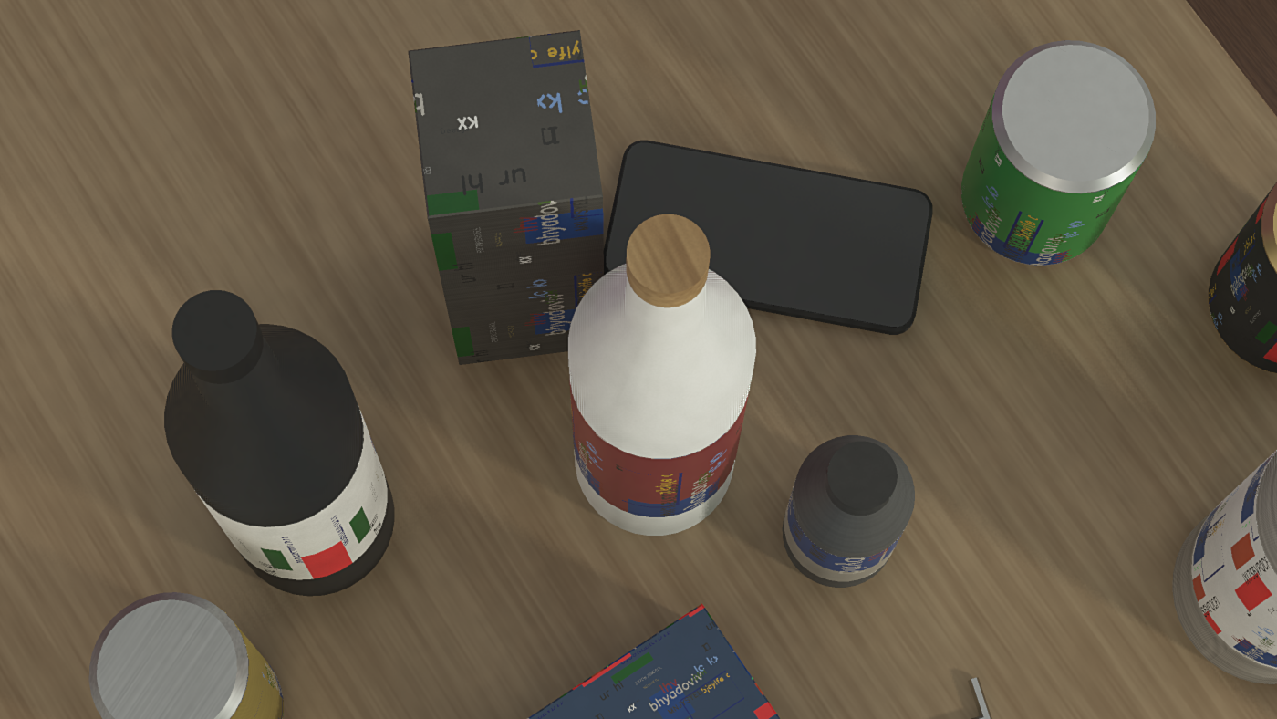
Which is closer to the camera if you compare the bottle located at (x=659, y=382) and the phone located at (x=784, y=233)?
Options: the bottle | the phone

the bottle

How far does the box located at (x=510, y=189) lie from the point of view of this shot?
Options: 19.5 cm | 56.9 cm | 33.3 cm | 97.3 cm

97.3 cm

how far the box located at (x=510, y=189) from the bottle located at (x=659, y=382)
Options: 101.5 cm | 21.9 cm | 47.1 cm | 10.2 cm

10.2 cm

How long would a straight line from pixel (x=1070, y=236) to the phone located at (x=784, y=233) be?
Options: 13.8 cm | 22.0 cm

13.8 cm

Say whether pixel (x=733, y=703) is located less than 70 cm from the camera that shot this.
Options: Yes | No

No

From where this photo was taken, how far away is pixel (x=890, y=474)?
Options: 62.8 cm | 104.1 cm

104.1 cm

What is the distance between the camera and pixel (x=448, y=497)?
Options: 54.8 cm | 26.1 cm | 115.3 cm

115.3 cm

